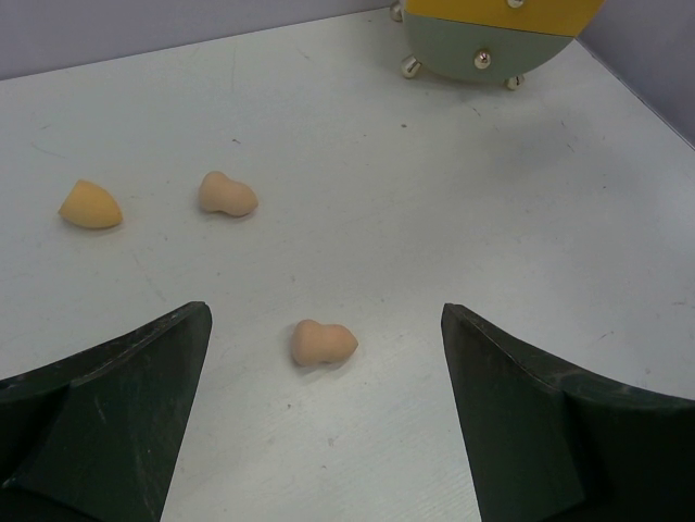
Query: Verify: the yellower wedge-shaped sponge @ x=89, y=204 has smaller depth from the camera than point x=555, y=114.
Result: yes
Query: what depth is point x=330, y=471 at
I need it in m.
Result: approx. 0.339 meters
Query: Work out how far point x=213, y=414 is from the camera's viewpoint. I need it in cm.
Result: approx. 34.5 centimeters
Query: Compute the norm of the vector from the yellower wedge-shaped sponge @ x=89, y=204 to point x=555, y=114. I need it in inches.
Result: approx. 23.0 inches
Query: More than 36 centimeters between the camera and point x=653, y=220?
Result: yes
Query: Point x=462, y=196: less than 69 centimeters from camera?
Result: yes
